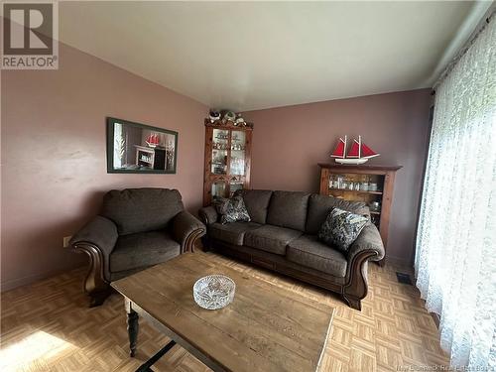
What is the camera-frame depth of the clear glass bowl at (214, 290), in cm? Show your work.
Edges: (192, 292), (235, 292)
True span across the view: about 25.0 cm
Apparent span = 235 - 192 = 43 px
Focal length: about 190 px
Depth = focal length * true span / apparent span = 190 * 25.0 / 43 = 110.5 cm
